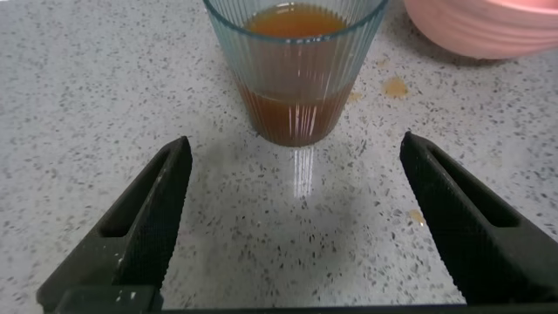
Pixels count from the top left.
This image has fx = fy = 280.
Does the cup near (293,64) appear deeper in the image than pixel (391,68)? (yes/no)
no
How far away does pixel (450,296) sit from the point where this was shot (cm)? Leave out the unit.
16.2
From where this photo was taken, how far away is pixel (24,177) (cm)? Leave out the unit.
20.8
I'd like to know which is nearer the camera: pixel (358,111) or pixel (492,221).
pixel (492,221)
